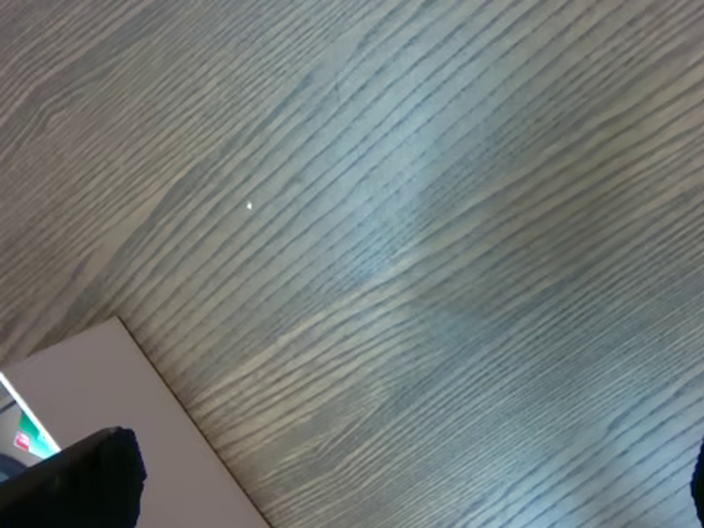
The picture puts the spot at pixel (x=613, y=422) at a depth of 35.6 cm.
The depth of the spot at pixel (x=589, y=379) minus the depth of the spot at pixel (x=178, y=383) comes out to -5.5 cm.
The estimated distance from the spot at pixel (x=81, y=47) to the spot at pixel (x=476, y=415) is 34.2 cm.
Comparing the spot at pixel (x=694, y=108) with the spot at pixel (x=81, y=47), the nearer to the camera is the spot at pixel (x=694, y=108).
